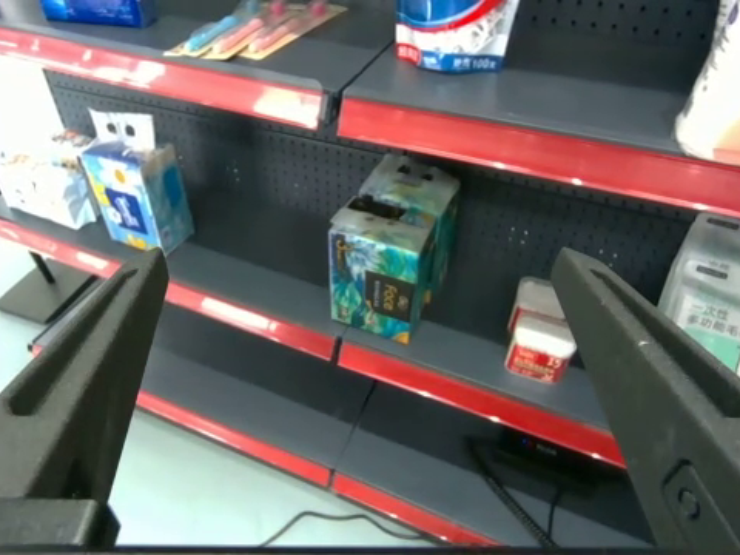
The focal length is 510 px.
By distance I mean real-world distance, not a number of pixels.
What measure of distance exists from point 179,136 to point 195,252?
27.3 cm

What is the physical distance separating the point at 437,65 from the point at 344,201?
42.7 cm

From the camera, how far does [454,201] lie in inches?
30.72

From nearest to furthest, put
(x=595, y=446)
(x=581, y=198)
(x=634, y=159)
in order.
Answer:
(x=634, y=159), (x=595, y=446), (x=581, y=198)

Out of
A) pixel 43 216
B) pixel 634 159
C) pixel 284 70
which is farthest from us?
pixel 43 216

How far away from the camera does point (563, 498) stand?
1004 mm

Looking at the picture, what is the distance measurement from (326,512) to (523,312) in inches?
24.54

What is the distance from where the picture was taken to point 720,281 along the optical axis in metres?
0.74

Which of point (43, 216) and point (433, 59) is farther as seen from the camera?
point (43, 216)

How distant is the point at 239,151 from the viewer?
98.3 cm

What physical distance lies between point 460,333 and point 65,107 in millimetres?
997

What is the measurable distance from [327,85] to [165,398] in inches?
34.02

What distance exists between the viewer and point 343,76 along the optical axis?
1.814 feet

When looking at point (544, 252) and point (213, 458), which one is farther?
point (213, 458)

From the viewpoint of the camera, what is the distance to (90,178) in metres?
0.84

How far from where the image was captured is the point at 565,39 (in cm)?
65.9

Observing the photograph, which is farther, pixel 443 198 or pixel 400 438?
pixel 400 438

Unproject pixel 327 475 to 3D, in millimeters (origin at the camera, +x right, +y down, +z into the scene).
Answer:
(-90, 410, 1017)

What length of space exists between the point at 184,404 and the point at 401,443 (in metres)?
0.49

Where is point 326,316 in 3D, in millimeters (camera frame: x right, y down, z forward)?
(-76, 67, 826)

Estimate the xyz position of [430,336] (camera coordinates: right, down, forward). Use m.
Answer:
(0.094, 0.096, 0.808)

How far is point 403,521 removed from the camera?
100.6 centimetres

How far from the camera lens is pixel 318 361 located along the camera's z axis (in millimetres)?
1200
